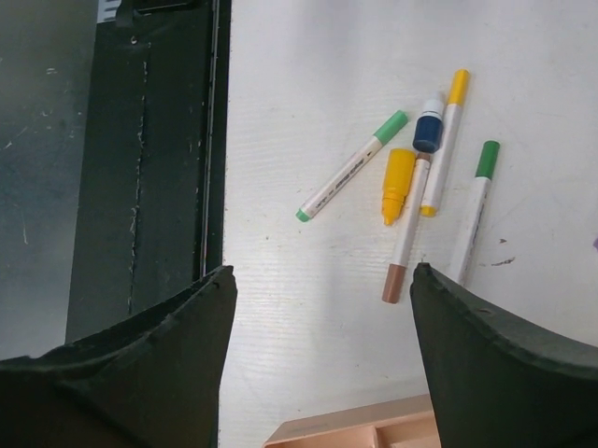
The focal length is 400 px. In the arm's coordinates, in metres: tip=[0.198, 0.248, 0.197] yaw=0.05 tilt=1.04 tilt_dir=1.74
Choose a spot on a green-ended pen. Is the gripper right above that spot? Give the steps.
Green-ended pen: pixel (316, 203)
Going straight down, the gripper lands at: (371, 281)
Gap right in the picture ~ -0.043 m
Gap up in the picture ~ 0.064 m
Picture right, in the arm's axes = (cos(yaw), sin(yaw)) = (cos(0.05), sin(0.05)) = (0.999, 0.050)
Picture up, in the arm's axes = (-sin(yaw), cos(yaw)) = (-0.050, 0.999)
Move = gap right * picture right + gap up * picture up = -0.043 * (0.999, 0.050) + 0.064 * (-0.050, 0.999) = (-0.046, 0.062) m
Target = tip + move = (0.198, 0.248) + (-0.046, 0.062) = (0.152, 0.310) m
Distance to move = sqrt((-0.046)**2 + 0.062**2) = 0.077 m
Lined up (within 0.02 m)? 0.077 >= 0.02, so no
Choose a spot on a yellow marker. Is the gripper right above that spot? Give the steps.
Yellow marker: pixel (401, 161)
Going straight down, the gripper lands at: (371, 281)
Gap right in the picture ~ 0.028 m
Gap up in the picture ~ 0.093 m
Picture right, in the arm's axes = (cos(yaw), sin(yaw)) = (cos(0.05), sin(0.05)) = (0.999, 0.050)
Picture up, in the arm's axes = (-sin(yaw), cos(yaw)) = (-0.050, 0.999)
Move = gap right * picture right + gap up * picture up = 0.028 * (0.999, 0.050) + 0.093 * (-0.050, 0.999) = (0.023, 0.094) m
Target = tip + move = (0.198, 0.248) + (0.023, 0.094) = (0.221, 0.342) m
Distance to move = sqrt(0.023**2 + 0.094**2) = 0.097 m
Lined up (within 0.02 m)? 0.097 >= 0.02, so no
